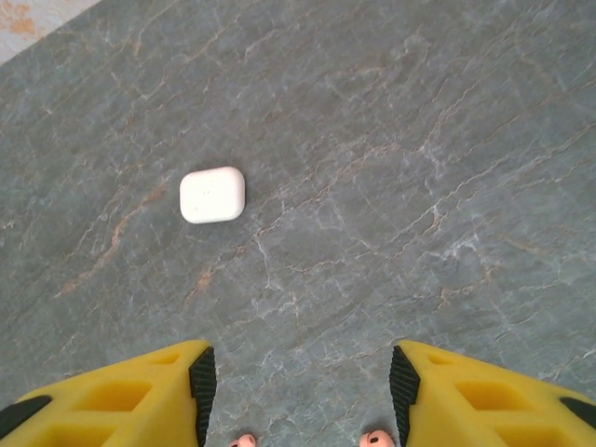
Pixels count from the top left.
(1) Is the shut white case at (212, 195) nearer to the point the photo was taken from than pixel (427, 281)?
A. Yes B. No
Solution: B.
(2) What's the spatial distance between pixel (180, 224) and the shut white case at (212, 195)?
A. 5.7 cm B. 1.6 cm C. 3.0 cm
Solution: A.
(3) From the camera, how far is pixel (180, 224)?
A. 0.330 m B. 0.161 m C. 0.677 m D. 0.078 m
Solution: A.
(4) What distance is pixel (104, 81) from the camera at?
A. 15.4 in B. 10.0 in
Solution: A.
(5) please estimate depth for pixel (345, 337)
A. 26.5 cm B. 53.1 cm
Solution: A.
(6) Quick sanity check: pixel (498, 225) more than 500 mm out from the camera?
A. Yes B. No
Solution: B.
